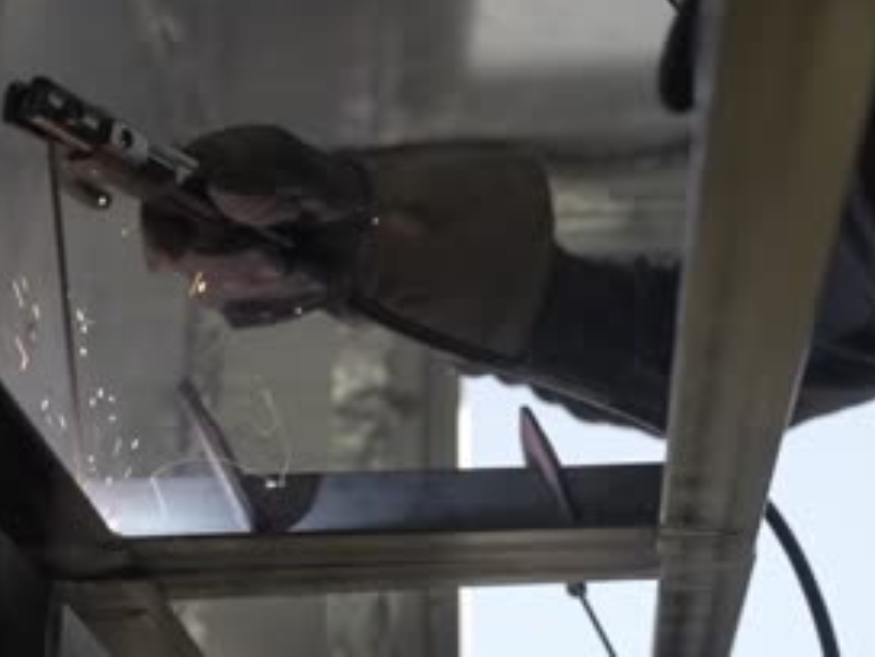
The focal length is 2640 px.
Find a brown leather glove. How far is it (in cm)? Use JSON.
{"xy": [366, 238], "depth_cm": 163.8}
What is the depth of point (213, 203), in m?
1.532
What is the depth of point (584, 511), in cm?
154.5
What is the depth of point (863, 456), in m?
2.110
